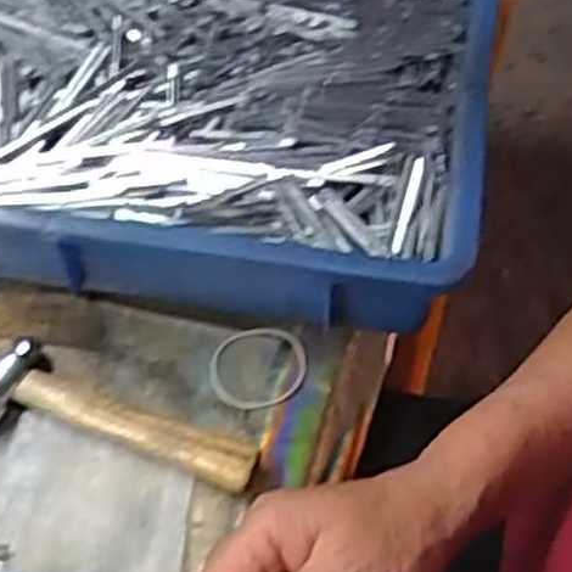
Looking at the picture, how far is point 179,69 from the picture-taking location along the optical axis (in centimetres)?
58.7

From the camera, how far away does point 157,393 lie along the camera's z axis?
504mm

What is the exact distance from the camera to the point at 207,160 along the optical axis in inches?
21.38

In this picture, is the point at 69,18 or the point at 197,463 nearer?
the point at 197,463

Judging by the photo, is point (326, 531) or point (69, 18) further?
point (69, 18)

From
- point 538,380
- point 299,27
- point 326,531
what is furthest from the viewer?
point 299,27

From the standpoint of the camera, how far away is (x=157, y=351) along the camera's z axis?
52.1 centimetres

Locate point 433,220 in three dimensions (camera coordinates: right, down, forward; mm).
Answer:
(81, -35, 523)

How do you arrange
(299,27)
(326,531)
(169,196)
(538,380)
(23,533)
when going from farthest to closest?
(299,27) > (169,196) > (23,533) > (538,380) > (326,531)

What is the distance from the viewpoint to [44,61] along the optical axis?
61.1cm

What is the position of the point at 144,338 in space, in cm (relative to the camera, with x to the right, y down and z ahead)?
(-8.0, 3.0, 52.5)

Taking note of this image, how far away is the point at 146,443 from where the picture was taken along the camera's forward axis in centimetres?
47.2

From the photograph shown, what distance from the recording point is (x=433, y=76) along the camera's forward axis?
1.904ft

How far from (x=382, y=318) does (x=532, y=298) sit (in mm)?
685

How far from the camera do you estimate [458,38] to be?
1.928 ft

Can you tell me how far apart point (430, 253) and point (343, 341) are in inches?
2.78

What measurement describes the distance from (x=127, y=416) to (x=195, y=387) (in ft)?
0.156

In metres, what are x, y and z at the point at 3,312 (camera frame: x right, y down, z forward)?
(-0.163, 0.015, 0.534)

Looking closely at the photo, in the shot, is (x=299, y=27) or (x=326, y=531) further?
(x=299, y=27)

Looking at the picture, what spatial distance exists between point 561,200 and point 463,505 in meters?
0.889

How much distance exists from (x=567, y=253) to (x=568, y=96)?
0.247 m

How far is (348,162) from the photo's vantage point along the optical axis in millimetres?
539

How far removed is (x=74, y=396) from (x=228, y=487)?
3.76 inches
